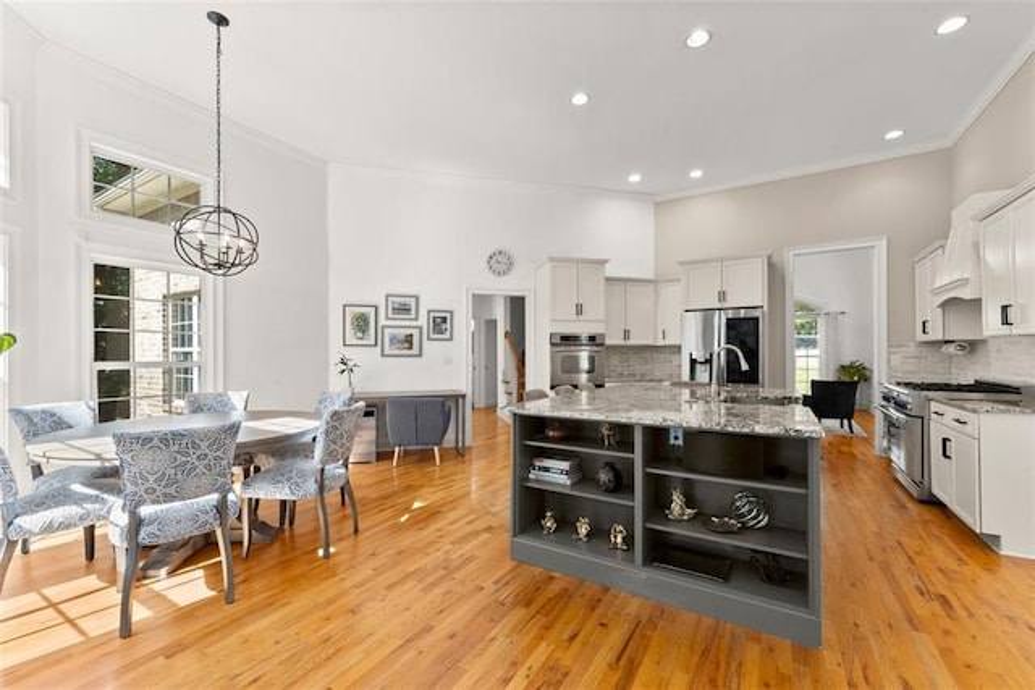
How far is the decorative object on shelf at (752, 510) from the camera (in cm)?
219.3
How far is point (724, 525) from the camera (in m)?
2.176
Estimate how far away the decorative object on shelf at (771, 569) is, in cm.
212.9
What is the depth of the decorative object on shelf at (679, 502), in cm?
232.4
